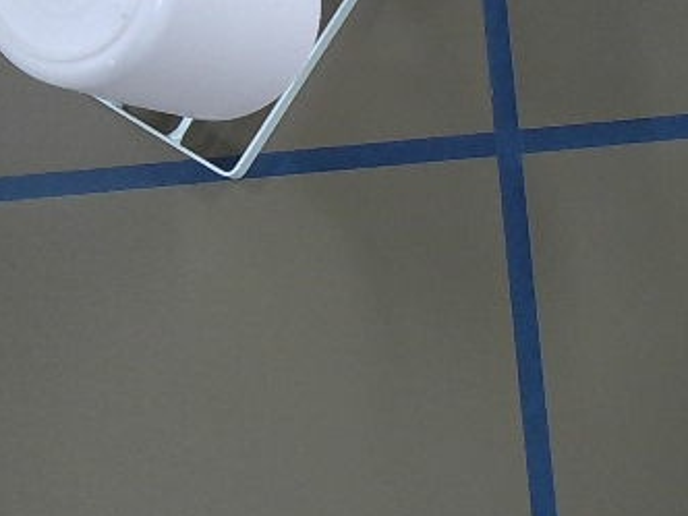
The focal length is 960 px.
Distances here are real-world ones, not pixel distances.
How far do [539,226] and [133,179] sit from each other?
0.166 meters

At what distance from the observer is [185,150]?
387 millimetres

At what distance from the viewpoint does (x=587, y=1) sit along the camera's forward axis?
1.250 feet

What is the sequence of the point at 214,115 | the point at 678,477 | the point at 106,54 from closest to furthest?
the point at 106,54 → the point at 214,115 → the point at 678,477

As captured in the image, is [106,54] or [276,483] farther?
[276,483]

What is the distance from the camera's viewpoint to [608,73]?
1.246ft

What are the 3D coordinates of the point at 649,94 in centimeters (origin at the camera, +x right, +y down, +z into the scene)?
(12.3, -6.6, 37.8)

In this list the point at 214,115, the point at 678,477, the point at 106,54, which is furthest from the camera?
the point at 678,477

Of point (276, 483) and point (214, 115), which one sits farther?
point (276, 483)

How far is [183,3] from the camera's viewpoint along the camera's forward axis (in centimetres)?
24.1

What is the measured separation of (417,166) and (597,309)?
0.302 ft

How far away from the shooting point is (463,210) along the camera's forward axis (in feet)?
1.264

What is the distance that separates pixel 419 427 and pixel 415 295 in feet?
0.172

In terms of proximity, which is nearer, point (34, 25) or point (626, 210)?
point (34, 25)

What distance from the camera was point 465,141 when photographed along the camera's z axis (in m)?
0.386

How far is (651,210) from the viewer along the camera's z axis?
37.7 centimetres

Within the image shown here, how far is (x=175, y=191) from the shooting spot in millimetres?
398

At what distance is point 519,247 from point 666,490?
0.364 ft

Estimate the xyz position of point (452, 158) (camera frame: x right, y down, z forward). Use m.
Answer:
(0.044, -0.040, 0.386)

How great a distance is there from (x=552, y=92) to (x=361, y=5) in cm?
8.6

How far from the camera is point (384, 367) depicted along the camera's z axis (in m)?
0.388

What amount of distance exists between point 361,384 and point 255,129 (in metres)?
0.111

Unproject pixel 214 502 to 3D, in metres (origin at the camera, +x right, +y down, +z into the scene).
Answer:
(-0.051, 0.096, 0.394)
